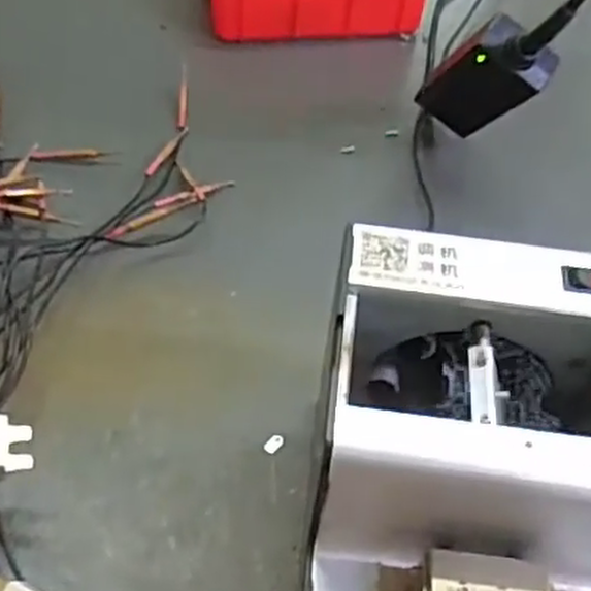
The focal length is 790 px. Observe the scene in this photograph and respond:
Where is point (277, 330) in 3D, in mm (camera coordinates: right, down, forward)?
(-11, 22, 485)

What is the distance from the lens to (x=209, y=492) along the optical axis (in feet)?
1.381

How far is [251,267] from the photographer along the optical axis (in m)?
0.520

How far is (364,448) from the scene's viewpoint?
281 mm

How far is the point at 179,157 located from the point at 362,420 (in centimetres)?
36.2

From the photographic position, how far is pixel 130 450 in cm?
43.6

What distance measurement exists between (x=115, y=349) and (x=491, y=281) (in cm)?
24.2

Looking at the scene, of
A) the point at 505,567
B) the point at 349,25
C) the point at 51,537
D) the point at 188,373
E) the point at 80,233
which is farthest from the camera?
the point at 349,25

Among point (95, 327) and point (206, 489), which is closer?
point (206, 489)

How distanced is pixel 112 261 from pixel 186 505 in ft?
0.573

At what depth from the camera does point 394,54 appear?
27.77 inches

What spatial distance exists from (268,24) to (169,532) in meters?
0.448

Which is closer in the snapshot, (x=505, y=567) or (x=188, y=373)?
(x=505, y=567)

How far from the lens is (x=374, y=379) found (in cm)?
38.7

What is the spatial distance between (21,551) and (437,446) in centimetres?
22.8

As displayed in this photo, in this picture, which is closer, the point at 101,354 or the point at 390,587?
the point at 390,587

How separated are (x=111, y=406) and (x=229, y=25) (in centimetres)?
37.1

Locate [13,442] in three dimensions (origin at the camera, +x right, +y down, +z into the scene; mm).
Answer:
(-135, 71, 378)

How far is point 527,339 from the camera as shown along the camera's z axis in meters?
0.344

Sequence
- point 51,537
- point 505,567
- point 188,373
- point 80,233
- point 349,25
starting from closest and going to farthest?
1. point 505,567
2. point 51,537
3. point 188,373
4. point 80,233
5. point 349,25

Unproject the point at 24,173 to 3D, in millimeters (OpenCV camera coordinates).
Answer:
(-189, -85, 548)

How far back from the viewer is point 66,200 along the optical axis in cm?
53.7

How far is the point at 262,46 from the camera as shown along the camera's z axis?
697 mm
